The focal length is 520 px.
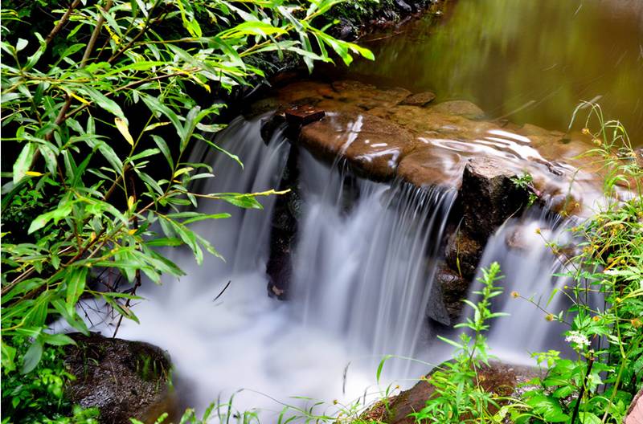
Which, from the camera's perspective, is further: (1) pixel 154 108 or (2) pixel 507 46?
(2) pixel 507 46

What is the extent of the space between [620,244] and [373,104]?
3.82m

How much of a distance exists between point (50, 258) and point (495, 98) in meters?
6.05

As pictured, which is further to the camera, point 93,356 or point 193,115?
point 93,356

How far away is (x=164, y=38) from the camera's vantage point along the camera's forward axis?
5.25 m

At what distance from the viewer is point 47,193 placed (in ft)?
14.7

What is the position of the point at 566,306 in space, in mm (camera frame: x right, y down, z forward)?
(1701, 656, 3633)

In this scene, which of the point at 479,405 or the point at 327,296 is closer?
the point at 479,405

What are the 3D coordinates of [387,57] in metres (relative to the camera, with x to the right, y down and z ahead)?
(1.01, -2.36, 7.98)

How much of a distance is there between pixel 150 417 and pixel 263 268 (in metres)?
2.15

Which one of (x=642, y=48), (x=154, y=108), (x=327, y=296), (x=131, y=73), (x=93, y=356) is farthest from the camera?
(x=642, y=48)

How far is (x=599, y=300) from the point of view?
11.4 ft

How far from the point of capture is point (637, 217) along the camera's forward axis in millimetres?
2826

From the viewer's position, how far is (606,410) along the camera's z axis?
5.46 feet

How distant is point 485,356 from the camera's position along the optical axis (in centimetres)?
166

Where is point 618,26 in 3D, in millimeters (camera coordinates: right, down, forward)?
(5312, -3314, 9352)

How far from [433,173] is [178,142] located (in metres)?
2.95

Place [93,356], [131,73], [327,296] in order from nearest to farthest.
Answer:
[131,73] → [93,356] → [327,296]

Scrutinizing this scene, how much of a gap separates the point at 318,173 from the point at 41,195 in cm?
237

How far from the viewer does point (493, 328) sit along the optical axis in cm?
395

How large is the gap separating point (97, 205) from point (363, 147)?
3.58 metres

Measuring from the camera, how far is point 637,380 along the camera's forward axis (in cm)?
187

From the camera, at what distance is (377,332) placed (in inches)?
179
